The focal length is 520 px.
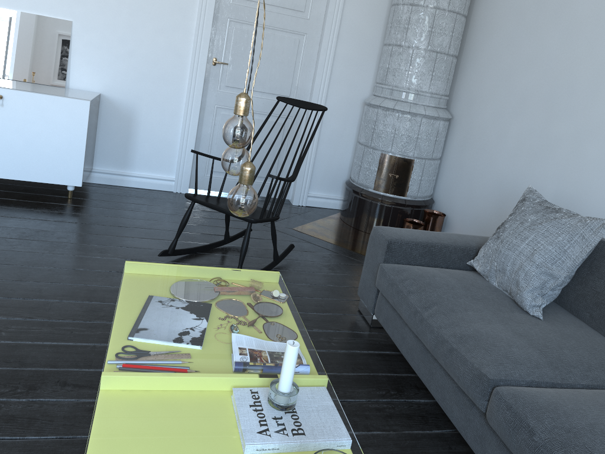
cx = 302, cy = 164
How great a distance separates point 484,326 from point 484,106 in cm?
225

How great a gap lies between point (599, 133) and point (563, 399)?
1.73m

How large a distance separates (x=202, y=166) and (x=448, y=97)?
2175 mm

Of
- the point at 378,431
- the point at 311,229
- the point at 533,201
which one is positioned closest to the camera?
the point at 378,431

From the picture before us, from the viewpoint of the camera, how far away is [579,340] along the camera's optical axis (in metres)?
2.02

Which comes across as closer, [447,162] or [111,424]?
[447,162]

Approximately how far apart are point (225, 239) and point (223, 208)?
59 centimetres

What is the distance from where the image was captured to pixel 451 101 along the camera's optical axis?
14.2 feet

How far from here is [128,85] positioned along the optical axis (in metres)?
4.13

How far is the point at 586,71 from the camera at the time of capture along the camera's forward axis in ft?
9.76

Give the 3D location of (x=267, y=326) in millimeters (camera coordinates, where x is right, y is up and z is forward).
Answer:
(-720, -3309, 10655)

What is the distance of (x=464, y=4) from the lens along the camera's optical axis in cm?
401

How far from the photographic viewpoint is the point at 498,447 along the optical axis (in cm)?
162

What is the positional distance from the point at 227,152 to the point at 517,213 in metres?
1.73

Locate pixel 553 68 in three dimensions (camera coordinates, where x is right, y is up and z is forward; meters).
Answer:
(1.56, 0.60, 3.23)

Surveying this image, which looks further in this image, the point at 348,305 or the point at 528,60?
the point at 528,60

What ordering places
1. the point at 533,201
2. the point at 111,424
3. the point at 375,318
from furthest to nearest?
the point at 111,424 > the point at 375,318 > the point at 533,201

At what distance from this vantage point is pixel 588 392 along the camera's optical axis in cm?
170

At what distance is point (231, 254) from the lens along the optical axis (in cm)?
327

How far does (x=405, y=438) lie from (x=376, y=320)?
0.87 metres

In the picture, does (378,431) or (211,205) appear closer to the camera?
(378,431)

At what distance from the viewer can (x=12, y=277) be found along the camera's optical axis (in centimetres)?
250

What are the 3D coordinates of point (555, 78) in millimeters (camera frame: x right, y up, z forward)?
(1559, 529, 3204)
